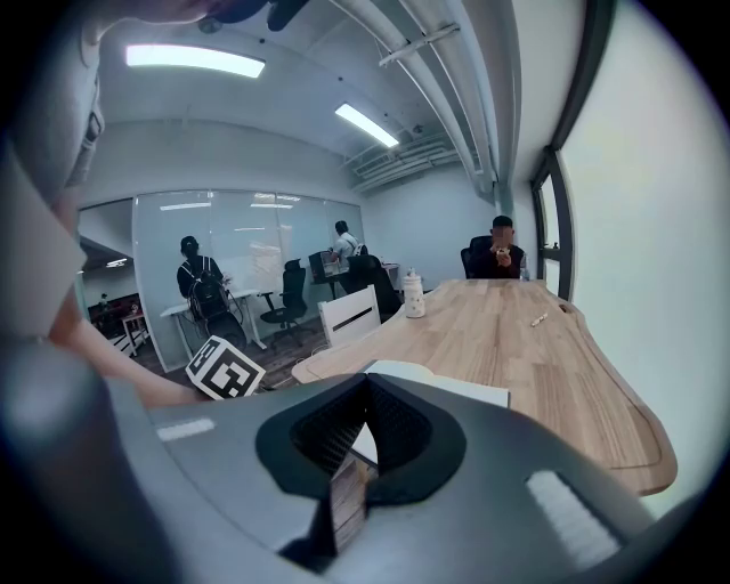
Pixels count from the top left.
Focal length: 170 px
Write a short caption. A wide-angle gripper view of an office with a wooden table and several people.
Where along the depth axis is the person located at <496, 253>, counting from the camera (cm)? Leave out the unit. 117
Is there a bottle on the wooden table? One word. Yes
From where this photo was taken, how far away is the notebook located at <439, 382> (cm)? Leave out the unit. 30
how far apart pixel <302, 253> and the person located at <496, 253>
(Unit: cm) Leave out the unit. 296
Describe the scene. A gripper with dark fingers is in the foreground, facing a light wooden table in an office. A white bottle and some white paper are on the table, and someone sits at its far end. Other people are near desks by a glass wall, with exposed pipes and bright lights overhead.
